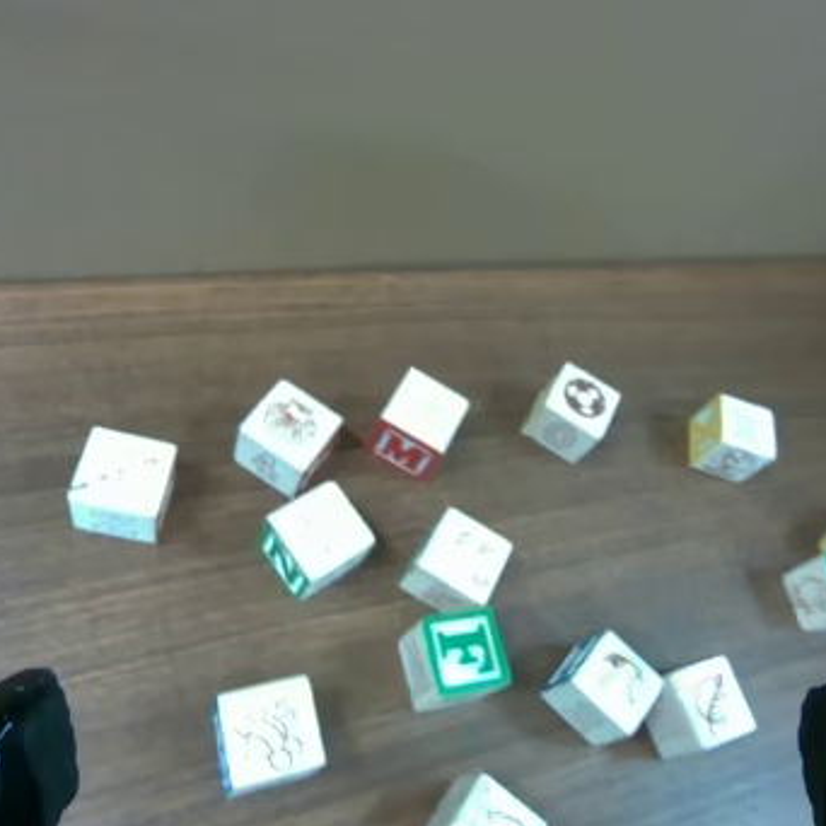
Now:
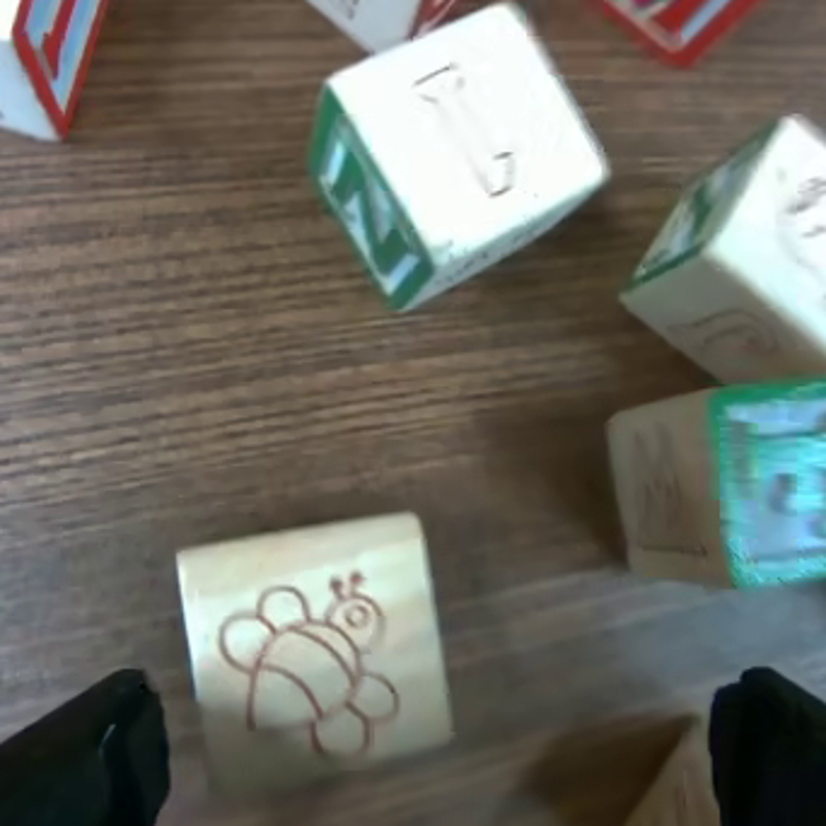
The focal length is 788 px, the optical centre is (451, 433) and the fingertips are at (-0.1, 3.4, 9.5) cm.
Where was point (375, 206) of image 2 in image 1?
[285, 559]
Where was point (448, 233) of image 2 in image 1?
[314, 568]
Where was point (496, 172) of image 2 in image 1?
[332, 544]
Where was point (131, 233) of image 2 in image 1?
[184, 577]
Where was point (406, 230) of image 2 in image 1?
[298, 568]
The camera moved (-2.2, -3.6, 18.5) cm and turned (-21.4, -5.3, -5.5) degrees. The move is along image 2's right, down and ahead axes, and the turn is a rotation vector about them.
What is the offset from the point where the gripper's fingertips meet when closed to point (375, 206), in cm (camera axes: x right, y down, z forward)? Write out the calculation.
In image 1: (285, 559)
Lens distortion: too large to triangulate
Estimated depth ≈ 11.7 cm
Right of the camera = (x - centre x) * depth / focal length = (375 - 451) * 11.7 / 788 = -1.1 cm
Down from the camera = (y - centre y) * depth / focal length = (206 - 433) * 11.7 / 788 = -3.4 cm
Offset = (right, down, depth) - fingertips = (-1.1, -3.4, 11.7) - (-0.1, 3.4, 9.5) = (-1.0, -6.8, 2.2) cm
Between the fingers? no
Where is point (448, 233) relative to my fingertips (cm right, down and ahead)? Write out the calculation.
In image 1: (314, 568)
Lens distortion: small
Without the rotation = (314, 568) rotated by (21.4, 5.3, 5.5) degrees = (390, 260)
Parallax in x = 390 - 448 = -58 px
Pixels from centre = 390 - 451 = -61 px
Depth = (focal length * move right - pixels from centre * move ahead) / parallax = (788 * (-2.2) - (-61) * 18.5) / (-58) = (-1733.6 - (-1128.5)) / (-58) = -605.1 / (-58) = 10.4 cm
Right of the camera = (x - centre x) * depth / focal length = (448 - 451) * 10.4 / 788 = 0.0 cm
Down from the camera = (y - centre y) * depth / focal length = (233 - 433) * 10.4 / 788 = -2.6 cm
Offset = (right, down, depth) - fingertips = (0.0, -2.6, 10.4) - (-0.1, 3.4, 9.5) = (0.1, -6.0, 0.9) cm
Between the fingers? no
